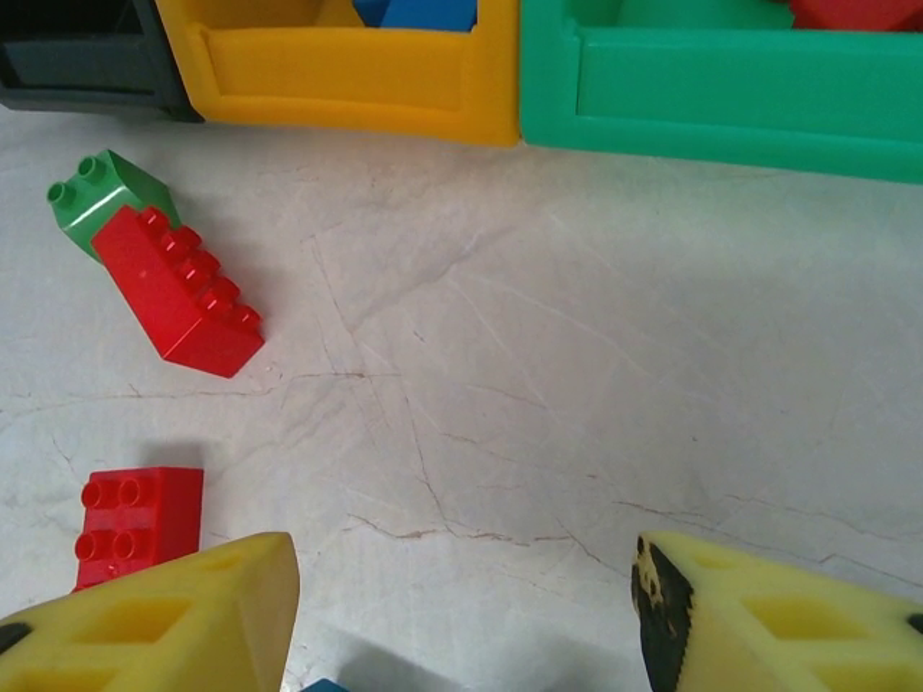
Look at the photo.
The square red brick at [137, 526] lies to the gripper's left.
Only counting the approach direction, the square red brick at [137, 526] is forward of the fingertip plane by 67 mm.
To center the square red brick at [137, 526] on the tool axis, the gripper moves 103 mm left and 58 mm down.
